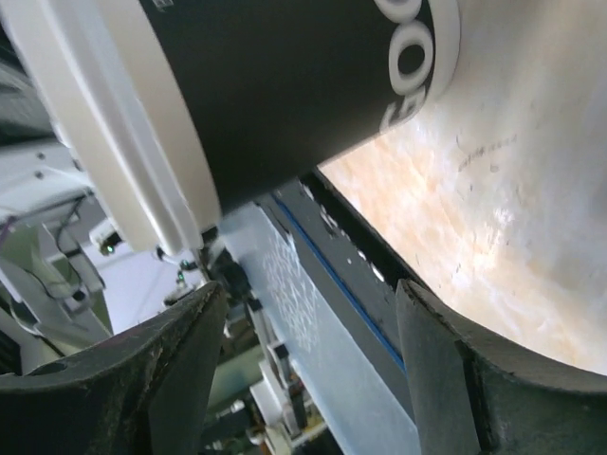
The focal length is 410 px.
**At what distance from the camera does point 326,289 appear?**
376 mm.

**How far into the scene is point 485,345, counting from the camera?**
85 mm.

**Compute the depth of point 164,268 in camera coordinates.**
3952 mm.

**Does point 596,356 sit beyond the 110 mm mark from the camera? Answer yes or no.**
Yes.

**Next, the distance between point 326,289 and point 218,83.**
302 mm.

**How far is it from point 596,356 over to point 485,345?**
82 mm.

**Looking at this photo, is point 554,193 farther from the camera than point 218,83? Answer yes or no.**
Yes.

